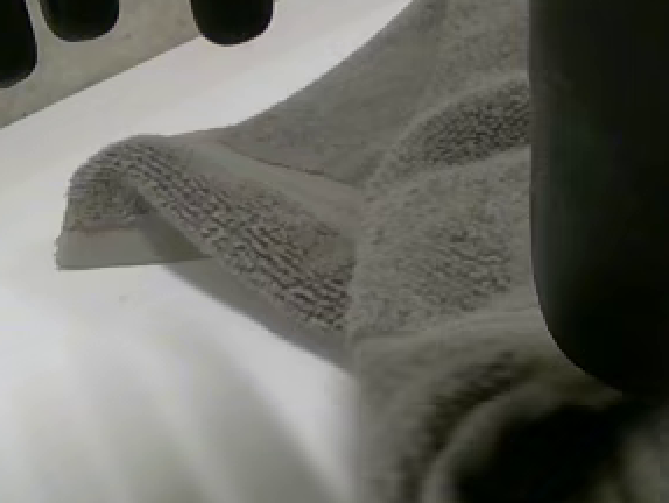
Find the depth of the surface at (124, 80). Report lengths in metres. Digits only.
0.669

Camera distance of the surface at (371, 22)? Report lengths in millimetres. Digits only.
591

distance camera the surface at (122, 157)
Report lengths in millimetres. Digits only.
338

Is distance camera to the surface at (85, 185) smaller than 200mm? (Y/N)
N

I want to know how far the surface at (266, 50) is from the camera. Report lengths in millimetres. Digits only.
615

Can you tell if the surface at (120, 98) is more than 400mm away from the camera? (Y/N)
Y

